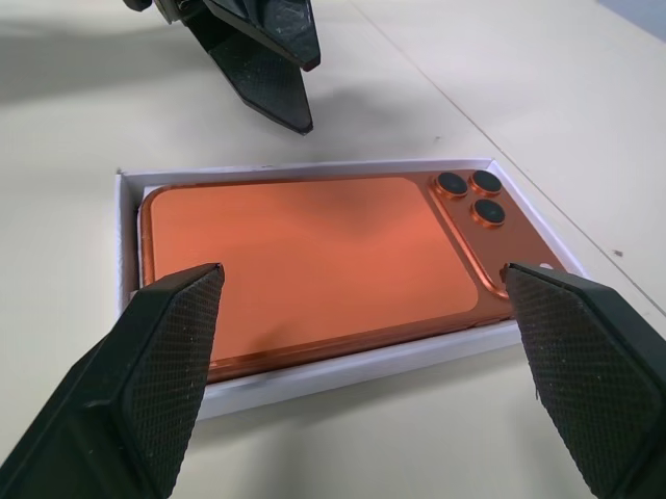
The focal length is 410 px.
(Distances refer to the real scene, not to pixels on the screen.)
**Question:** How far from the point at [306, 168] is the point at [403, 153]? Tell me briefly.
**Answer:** I get 86mm.

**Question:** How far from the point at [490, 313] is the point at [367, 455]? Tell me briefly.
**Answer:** I get 62mm.

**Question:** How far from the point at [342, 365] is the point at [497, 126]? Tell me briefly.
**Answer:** I get 235mm.

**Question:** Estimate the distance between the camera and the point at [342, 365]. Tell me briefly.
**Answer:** Close to 129mm.

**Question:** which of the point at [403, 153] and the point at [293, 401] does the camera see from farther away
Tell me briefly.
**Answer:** Probably the point at [403, 153].

